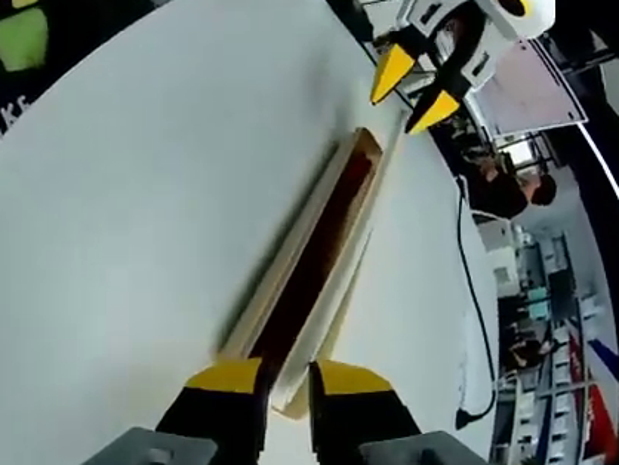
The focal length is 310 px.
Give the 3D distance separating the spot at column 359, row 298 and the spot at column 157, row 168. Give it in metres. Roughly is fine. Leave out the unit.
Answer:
0.17
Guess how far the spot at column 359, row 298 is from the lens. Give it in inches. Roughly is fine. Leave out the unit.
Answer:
9
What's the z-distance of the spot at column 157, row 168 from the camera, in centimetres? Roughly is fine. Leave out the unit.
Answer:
13
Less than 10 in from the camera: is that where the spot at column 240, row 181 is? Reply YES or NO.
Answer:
YES
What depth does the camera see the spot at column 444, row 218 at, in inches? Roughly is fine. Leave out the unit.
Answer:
20
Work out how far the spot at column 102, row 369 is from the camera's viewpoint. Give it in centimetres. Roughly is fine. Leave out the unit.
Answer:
9
